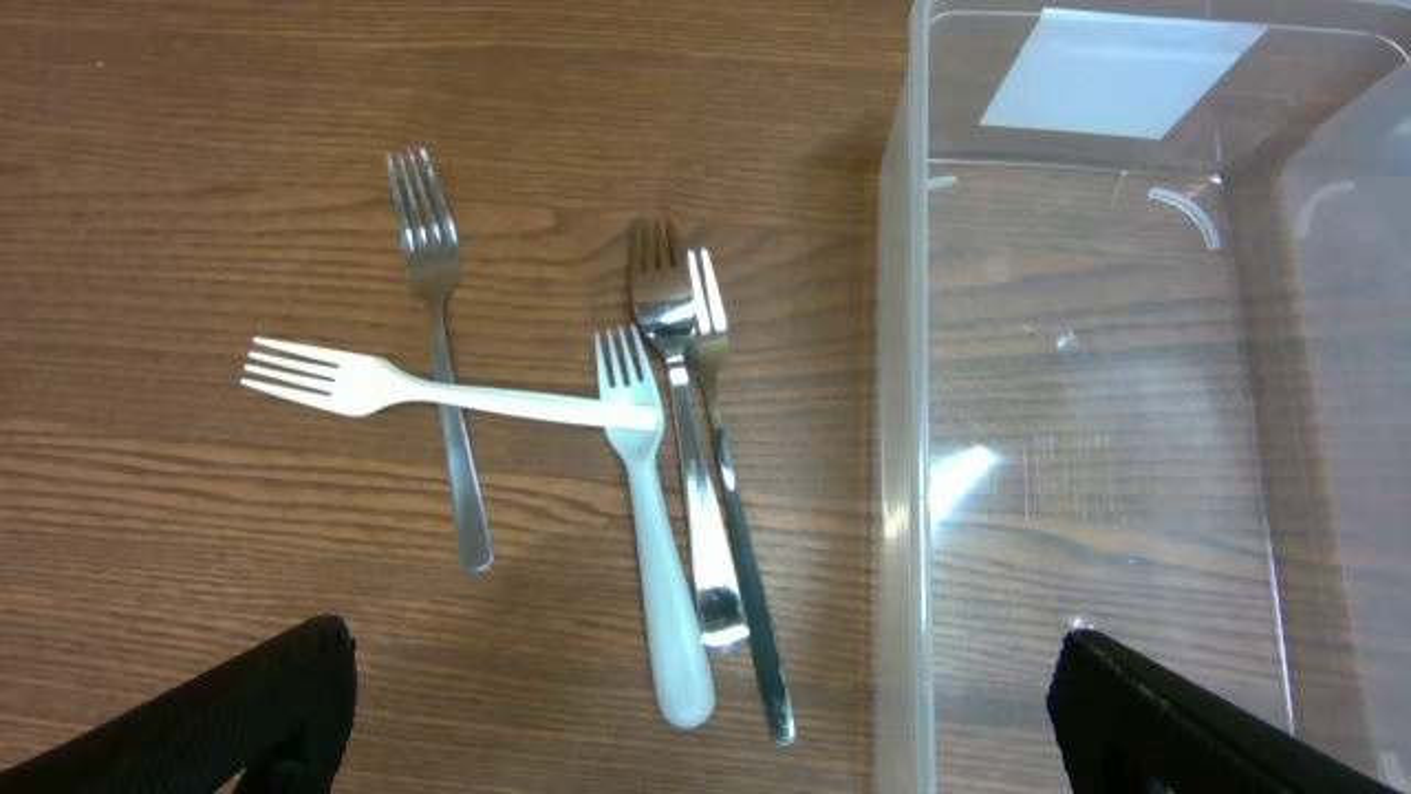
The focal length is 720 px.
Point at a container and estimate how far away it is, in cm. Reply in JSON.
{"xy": [1143, 212], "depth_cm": 32.9}
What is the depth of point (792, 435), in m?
0.30
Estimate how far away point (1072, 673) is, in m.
0.09
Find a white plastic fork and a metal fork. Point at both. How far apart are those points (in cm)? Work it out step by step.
White plastic fork: at (340, 382), depth ~ 30.5 cm
Metal fork: at (664, 301), depth ~ 30.8 cm
Difference in the image plane ~ 14.3 cm
Depth difference = 30.8 - 30.5 = 0.3 cm
Straight-line distance = sqrt(difference in the image plane**2 + depth difference**2) = sqrt(14.3**2 + 0.3**2) = 14.3 cm
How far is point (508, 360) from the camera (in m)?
0.31
